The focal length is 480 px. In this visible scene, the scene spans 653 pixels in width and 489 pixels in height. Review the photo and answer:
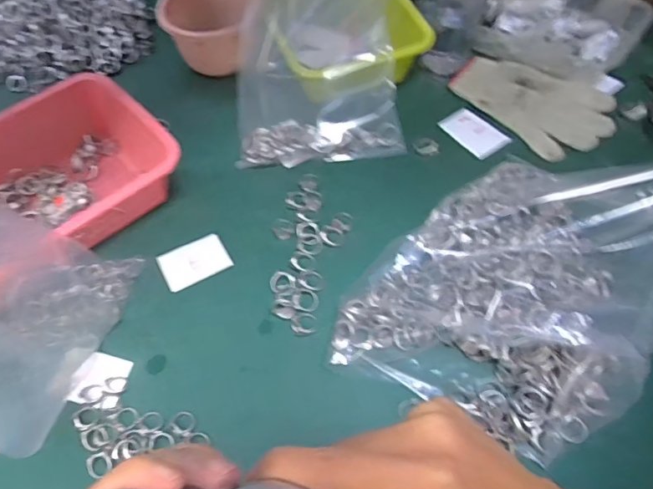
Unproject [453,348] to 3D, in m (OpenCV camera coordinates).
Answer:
(0.123, 0.107, 0.494)

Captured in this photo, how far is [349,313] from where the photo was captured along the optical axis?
0.498 metres

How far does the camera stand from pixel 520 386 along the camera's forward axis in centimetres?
46.6

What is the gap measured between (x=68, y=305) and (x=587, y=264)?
55.3cm

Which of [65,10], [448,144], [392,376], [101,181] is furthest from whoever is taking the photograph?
[65,10]

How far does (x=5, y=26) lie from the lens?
741mm

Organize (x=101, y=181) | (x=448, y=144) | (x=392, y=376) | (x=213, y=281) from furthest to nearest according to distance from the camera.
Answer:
(x=448, y=144)
(x=101, y=181)
(x=213, y=281)
(x=392, y=376)

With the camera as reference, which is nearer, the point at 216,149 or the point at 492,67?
the point at 216,149

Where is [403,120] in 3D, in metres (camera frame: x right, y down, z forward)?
(0.100, -0.167, 0.700)

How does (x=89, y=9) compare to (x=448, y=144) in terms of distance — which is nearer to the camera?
(x=448, y=144)

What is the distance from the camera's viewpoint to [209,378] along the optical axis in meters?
0.470

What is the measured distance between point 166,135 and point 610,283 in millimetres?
498

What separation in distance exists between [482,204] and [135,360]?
409mm

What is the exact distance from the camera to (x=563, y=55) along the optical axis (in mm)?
759

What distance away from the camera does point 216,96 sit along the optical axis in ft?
2.364

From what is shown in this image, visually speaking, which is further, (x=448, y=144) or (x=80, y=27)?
(x=80, y=27)

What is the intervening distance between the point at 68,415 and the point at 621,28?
904 mm

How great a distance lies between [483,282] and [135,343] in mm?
365

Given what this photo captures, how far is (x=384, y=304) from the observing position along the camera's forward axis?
50.9 cm

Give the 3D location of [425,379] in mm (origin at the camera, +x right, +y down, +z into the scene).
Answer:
(94, 134, 478)

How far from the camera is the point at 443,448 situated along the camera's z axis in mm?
178

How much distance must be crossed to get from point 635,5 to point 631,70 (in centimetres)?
10.3

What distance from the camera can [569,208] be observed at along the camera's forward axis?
1.824ft
